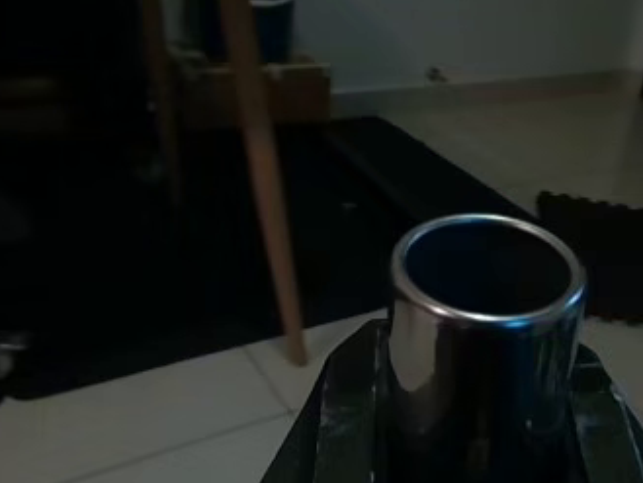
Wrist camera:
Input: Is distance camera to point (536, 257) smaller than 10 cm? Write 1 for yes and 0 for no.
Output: 1
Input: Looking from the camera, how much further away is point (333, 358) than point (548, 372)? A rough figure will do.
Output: 3 cm
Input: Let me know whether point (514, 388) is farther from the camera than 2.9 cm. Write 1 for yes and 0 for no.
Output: 1
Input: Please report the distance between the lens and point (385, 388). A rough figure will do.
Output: 8 cm
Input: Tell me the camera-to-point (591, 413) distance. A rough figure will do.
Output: 7 cm
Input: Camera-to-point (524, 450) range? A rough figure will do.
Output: 7 cm
